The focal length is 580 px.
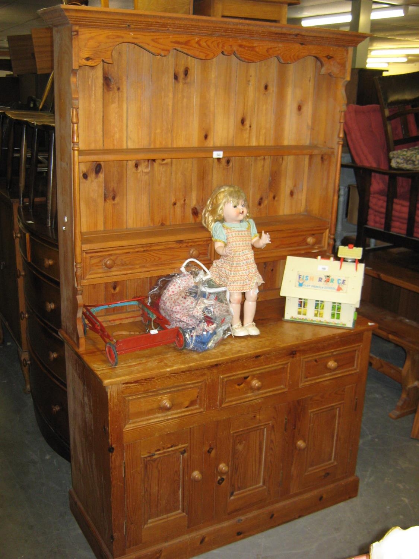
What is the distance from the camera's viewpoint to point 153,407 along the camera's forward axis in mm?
1980

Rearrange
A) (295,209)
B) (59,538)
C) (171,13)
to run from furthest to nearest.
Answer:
(295,209) > (59,538) > (171,13)

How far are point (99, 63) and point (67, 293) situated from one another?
0.82 meters

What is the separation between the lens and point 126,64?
2133mm

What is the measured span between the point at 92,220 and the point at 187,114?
1.89 ft

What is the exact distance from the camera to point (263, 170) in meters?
2.56

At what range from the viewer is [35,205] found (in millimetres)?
3162

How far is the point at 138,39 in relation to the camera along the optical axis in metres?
1.91

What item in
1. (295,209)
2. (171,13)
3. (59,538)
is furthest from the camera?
(295,209)

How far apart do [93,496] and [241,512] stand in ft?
1.94

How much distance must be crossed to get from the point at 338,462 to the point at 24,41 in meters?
3.21

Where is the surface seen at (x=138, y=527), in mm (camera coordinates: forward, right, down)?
(2061, -253, 883)

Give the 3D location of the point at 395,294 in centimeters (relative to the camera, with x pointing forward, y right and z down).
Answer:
(380, 122, 10)

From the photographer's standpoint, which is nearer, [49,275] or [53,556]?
[53,556]

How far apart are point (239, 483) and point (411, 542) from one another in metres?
1.46

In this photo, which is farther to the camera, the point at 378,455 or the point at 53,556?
the point at 378,455

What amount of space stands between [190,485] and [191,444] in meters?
0.17

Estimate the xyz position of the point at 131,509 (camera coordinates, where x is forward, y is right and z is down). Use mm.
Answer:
(2029, -273, 807)

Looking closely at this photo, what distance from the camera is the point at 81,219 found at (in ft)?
6.87

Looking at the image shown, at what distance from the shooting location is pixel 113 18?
5.91ft

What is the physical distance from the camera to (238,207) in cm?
222

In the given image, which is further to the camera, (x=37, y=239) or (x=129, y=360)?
(x=37, y=239)

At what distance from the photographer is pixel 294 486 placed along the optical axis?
241 centimetres
